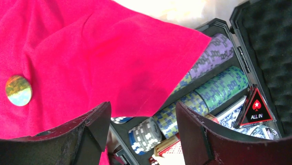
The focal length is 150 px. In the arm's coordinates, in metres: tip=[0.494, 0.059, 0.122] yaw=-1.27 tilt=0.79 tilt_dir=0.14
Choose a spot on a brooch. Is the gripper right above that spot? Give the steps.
Brooch: pixel (18, 90)
Spot straight below the gripper: (138, 97)
Error right in the image ~ -0.163 m
Error up in the image ~ 0.004 m
Image right, in the arm's axes = (cos(yaw), sin(yaw)) = (cos(-1.27), sin(-1.27)) = (0.296, -0.955)
Image up, in the arm's axes = (-sin(yaw), cos(yaw)) = (0.955, 0.296)
Move = error right * image right + error up * image up = -0.163 * (0.296, -0.955) + 0.004 * (0.955, 0.296) = (-0.044, 0.157) m
Target = tip + move = (0.494, 0.059) + (-0.044, 0.157) = (0.450, 0.216) m
Distance to move = sqrt((-0.044)**2 + 0.157**2) = 0.163 m
Lined up (within 0.02 m)? 0.163 >= 0.02, so no
